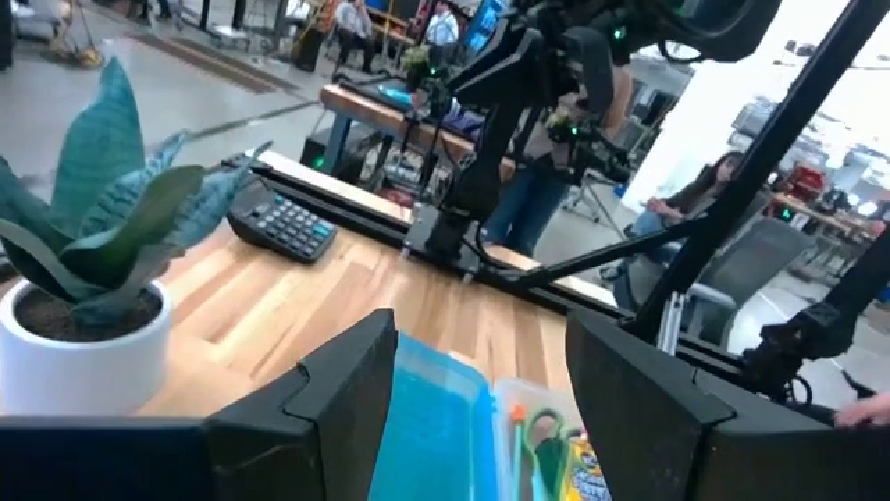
Operator: Along the tool's pointing axis, how far past the tip is the pot at (x=63, y=377)? Use cm. Roughly is fine. Just the number.
Robot: 15
Operator: what's the side-to-side gap from the fingers to the pot at (x=63, y=377)
Use cm. Roughly is fine.
Robot: left by 26
Operator: Which direction along the image's vertical axis must the gripper shift to point at the pot at (x=63, y=377)?
Robot: down
